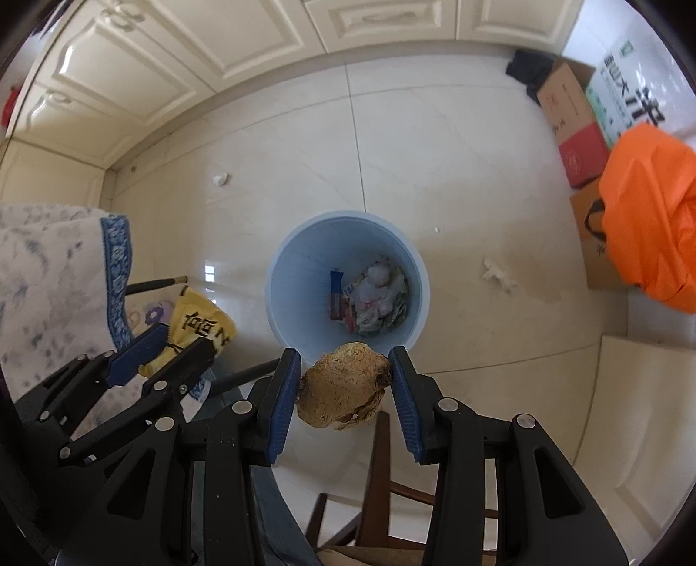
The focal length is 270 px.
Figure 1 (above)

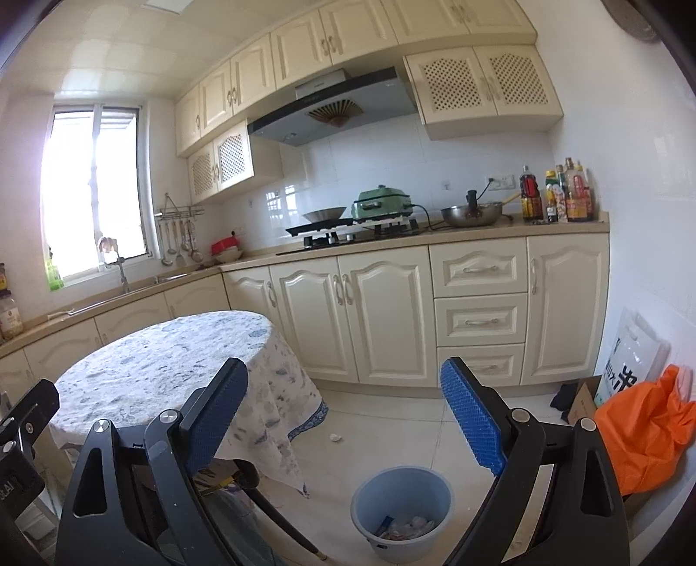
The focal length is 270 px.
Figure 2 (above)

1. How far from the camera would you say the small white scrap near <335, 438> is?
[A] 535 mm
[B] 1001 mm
B
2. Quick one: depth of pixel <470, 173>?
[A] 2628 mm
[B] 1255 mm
B
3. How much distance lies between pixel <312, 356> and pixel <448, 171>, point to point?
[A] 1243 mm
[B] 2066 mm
A
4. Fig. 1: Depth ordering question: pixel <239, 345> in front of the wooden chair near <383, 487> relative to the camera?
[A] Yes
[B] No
B
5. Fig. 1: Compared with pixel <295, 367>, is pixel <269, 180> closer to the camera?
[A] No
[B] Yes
A
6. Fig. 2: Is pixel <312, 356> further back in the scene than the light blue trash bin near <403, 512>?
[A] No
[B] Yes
B
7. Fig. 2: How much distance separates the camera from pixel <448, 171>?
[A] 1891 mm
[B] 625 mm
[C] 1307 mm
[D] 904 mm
C
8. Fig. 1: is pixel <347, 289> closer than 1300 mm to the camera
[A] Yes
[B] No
A
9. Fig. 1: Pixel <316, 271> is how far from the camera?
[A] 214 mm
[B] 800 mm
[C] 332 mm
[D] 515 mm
D
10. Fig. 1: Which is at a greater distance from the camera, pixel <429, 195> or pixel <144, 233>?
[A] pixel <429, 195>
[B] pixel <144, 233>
B
